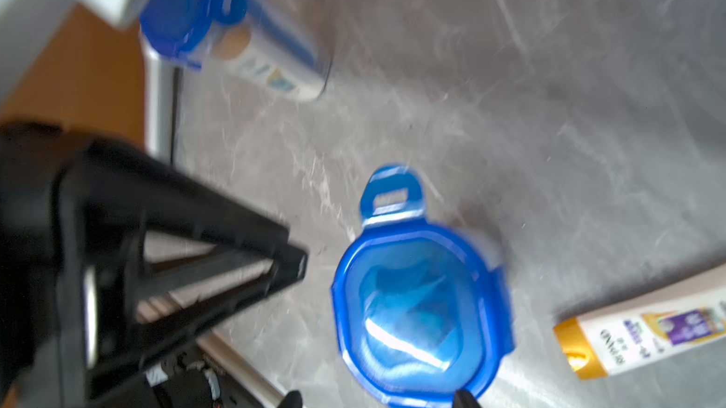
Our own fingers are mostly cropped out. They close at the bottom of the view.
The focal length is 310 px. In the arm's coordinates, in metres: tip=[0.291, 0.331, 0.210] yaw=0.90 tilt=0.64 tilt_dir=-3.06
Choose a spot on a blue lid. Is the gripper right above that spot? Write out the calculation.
Blue lid: at (420, 299)
Where the gripper would land: (429, 350)
Offset right in the picture ≈ -0.005 m
Offset up in the picture ≈ 0.020 m
Picture right, in the arm's axes = (cos(yaw), sin(yaw)) = (cos(0.90), sin(0.90)) = (0.622, 0.783)
Picture up, in the arm's axes = (-sin(yaw), cos(yaw)) = (-0.783, 0.622)
Move = offset right × picture right + offset up × picture up = -0.005 × (0.622, 0.783) + 0.020 × (-0.783, 0.622) = (-0.019, 0.009) m
Goal = tip + move = (0.291, 0.331) + (-0.019, 0.009) = (0.272, 0.340) m
Length of the move = √((-0.019)² + 0.009²) = 0.021 m
Lined up (within 0.02 m)? 0.021 ≥ 0.02, so no
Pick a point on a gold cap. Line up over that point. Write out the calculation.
Gold cap: at (584, 362)
Where the gripper would land: (429, 350)
Offset right in the picture ≈ 0.072 m
Offset up in the picture ≈ -0.037 m
Picture right, in the arm's axes = (cos(yaw), sin(yaw)) = (cos(0.90), sin(0.90)) = (0.622, 0.783)
Picture up, in the arm's axes = (-sin(yaw), cos(yaw)) = (-0.783, 0.622)
Move = offset right × picture right + offset up × picture up = 0.072 × (0.622, 0.783) + (-0.037) × (-0.783, 0.622) = (0.074, 0.033) m
Goal = tip + move = (0.291, 0.331) + (0.074, 0.033) = (0.365, 0.364) m
Length of the move = √(0.074² + 0.033²) = 0.081 m
Already lined up (within 0.02 m)? 0.081 ≥ 0.02, so no
